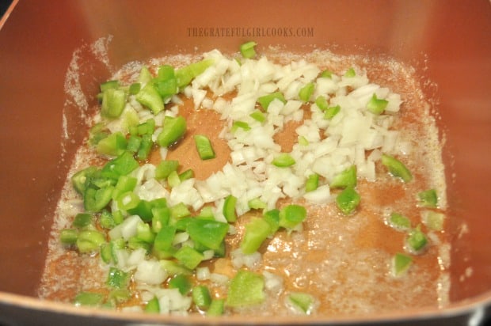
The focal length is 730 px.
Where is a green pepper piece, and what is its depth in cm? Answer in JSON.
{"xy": [207, 233], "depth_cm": 36.3}
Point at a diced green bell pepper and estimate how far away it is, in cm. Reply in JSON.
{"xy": [245, 289], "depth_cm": 35.5}
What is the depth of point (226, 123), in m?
0.432
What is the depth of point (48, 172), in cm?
40.6
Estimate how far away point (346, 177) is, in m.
0.391
